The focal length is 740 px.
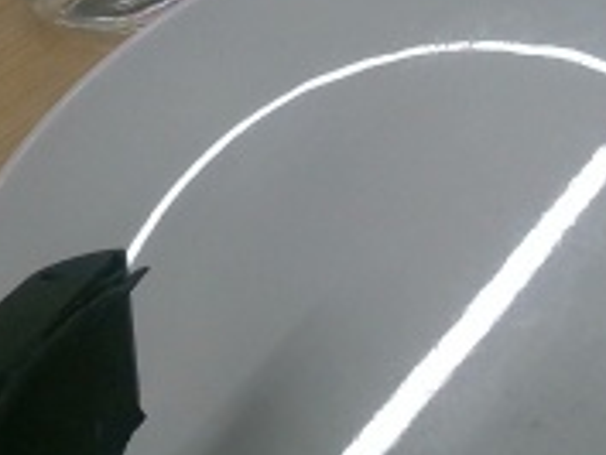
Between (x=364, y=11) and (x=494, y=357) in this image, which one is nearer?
(x=494, y=357)

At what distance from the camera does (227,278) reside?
13.8 centimetres

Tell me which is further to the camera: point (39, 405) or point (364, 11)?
point (364, 11)

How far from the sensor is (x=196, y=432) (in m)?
0.12

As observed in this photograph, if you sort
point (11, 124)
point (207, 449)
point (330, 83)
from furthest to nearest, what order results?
point (11, 124)
point (330, 83)
point (207, 449)

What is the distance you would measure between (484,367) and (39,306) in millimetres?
74

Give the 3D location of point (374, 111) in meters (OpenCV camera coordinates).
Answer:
(0.015, -0.024, 0.152)

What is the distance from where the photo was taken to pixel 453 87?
0.15 metres

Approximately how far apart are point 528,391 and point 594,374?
0.037ft

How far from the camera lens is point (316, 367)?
127 mm

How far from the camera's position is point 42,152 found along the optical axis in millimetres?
142

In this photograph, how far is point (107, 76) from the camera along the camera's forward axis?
0.487ft

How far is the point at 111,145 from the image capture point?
0.15 m

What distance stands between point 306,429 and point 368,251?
3.5 cm

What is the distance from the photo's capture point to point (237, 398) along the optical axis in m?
0.13

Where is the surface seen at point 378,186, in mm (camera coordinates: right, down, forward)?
(15, -8, 144)

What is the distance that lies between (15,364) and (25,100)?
12.9 cm

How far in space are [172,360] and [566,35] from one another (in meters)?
0.10

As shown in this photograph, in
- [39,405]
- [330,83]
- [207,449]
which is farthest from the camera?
[330,83]

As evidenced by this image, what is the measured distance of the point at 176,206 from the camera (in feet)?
0.48

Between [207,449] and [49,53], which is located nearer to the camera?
[207,449]

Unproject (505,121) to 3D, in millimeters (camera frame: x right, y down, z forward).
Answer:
(40, -21, 146)

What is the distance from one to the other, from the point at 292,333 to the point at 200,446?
2.5cm
